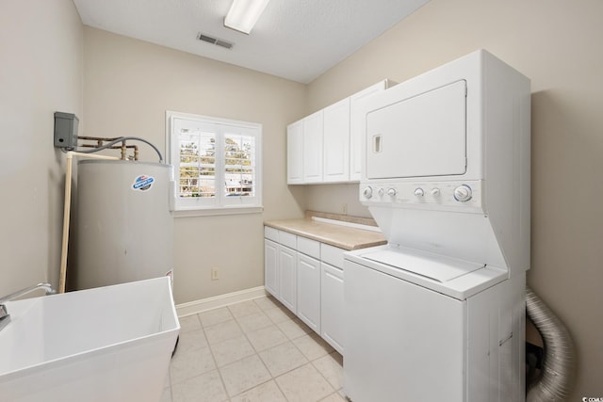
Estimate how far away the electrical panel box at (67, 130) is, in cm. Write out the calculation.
Edge pixels: (66, 112), (66, 150)
Real span ~ 24.2 cm
Span in pixels = 150 - 112 = 38 px
Focal length ~ 250 px
Depth = focal length * real span / span in pixels = 250 * 24.2 / 38 = 159.2 cm
